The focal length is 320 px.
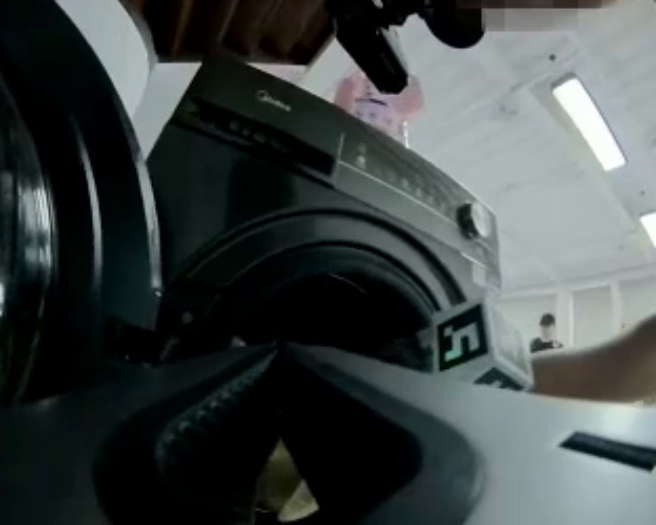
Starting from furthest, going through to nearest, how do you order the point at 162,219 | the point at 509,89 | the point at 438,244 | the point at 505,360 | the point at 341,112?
the point at 509,89
the point at 438,244
the point at 341,112
the point at 162,219
the point at 505,360

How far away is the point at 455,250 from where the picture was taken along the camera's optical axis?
478 millimetres

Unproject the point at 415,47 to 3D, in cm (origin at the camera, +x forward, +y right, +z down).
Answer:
(193.5, 68.0, -148.3)

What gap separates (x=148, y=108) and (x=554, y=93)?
2.557 m

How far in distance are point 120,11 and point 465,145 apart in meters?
3.079

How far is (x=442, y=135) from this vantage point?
9.144ft

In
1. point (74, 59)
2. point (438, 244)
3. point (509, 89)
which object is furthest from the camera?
point (509, 89)

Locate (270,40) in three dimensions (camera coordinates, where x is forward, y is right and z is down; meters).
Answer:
(1.845, -0.361, -1.537)

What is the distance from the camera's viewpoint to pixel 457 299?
0.469m

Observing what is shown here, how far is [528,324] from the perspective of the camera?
5.753m

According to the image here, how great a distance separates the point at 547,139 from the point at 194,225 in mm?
3181

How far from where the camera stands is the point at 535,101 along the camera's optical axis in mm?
2030

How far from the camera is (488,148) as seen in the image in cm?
280.1

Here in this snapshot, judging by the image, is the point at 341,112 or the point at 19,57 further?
the point at 341,112

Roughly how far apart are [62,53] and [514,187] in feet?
12.988

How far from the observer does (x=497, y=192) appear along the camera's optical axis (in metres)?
3.468

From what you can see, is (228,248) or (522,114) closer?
(228,248)

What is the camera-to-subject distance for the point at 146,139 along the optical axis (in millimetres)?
1506

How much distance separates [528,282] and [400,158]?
21.706ft

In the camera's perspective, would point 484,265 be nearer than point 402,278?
No

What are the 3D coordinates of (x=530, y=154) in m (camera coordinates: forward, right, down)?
(2.740, 1.961, -0.931)

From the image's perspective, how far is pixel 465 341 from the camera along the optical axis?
0.260 metres

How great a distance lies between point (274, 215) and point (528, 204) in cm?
412.2
